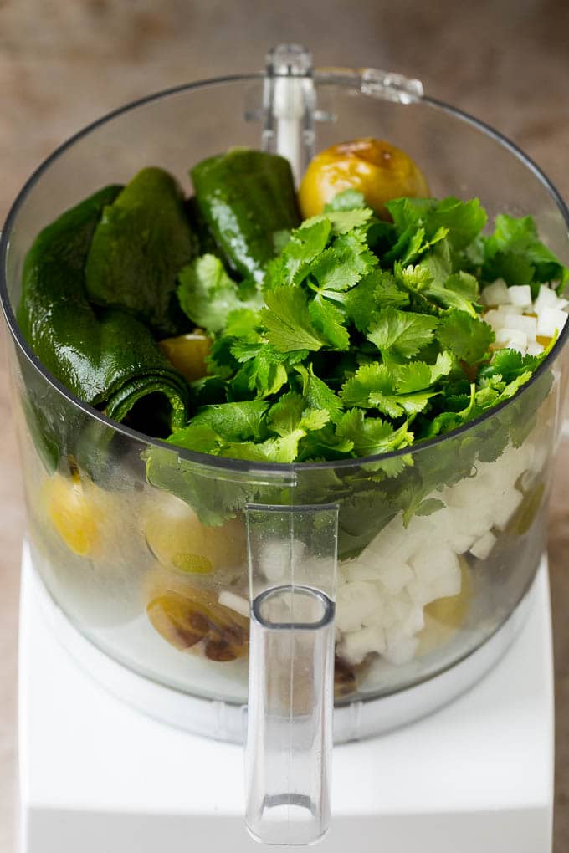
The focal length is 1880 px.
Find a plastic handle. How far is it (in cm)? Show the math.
Pixel: (292, 672)
Endpoints: (287, 844), (294, 508)
Span in pixels = sqrt((294 - 287)**2 + (844 - 508)**2) = 336 px
Real span ~ 11.5 cm
Distance from the camera = focal length * real span / span in pixels = 1880 * 11.5 / 336 = 64.3 cm
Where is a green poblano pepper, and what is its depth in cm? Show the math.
Pixel: (141, 252)
Endpoints: (138, 316), (148, 168)
Span in pixels = sqrt((148 - 138)**2 + (316 - 168)**2) = 148 px
Real span ~ 6.0 cm
Distance from the camera = focal length * real span / span in pixels = 1880 * 6.0 / 148 = 76.2 cm
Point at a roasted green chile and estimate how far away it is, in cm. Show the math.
Pixel: (88, 334)
Endpoints: (42, 232), (170, 426)
Span in pixels = sqrt((170 - 42)**2 + (426 - 232)**2) = 232 px
Real span ~ 8.8 cm
Distance from the camera = focal length * real span / span in pixels = 1880 * 8.8 / 232 = 71.3 cm
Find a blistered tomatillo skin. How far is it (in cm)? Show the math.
Pixel: (360, 175)
Endpoints: (300, 183), (420, 170)
Span in pixels = sqrt((420 - 300)**2 + (183 - 170)**2) = 121 px
Real span ~ 5.0 cm
Distance from the camera = focal length * real span / span in pixels = 1880 * 5.0 / 121 = 77.7 cm
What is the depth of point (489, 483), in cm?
67.1
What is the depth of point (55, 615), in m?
0.758
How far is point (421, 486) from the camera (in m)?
0.645
